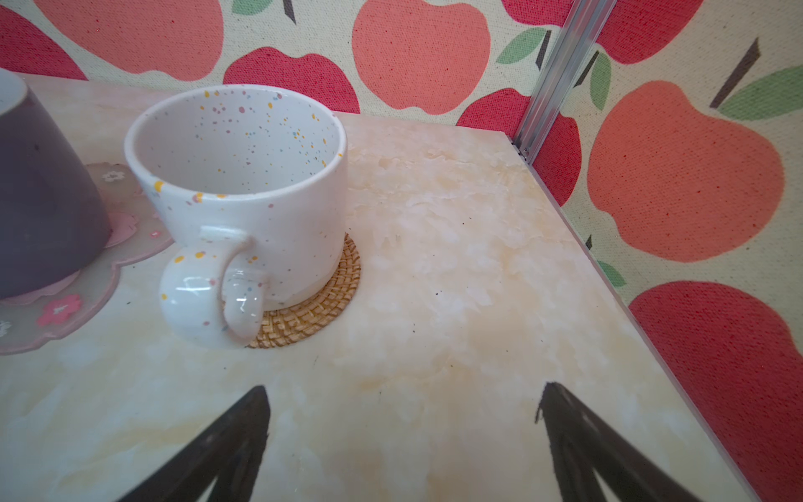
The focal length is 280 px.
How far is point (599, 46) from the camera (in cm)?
36.7
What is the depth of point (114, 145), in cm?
25.8
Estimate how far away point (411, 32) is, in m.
0.374
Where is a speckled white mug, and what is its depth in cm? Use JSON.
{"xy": [235, 154], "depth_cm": 17.2}
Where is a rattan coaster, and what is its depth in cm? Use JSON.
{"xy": [294, 323], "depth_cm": 17.5}
